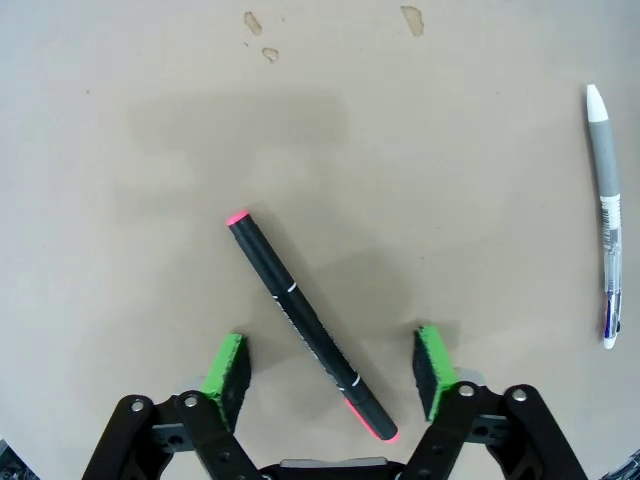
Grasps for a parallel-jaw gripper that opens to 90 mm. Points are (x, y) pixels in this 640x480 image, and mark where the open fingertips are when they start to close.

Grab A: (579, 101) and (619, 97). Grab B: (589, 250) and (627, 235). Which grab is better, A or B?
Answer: B

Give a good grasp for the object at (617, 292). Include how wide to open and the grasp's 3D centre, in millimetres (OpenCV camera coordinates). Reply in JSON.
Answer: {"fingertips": [[581, 251], [632, 218]], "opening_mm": 41, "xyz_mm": [142, -5, 137]}

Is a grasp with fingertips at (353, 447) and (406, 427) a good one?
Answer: No

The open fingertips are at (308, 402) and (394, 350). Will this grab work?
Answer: Yes

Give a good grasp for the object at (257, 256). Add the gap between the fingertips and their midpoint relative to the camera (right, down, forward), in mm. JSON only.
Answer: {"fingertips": [[291, 359], [358, 325]], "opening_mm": 33, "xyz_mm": [2, 41, 147]}

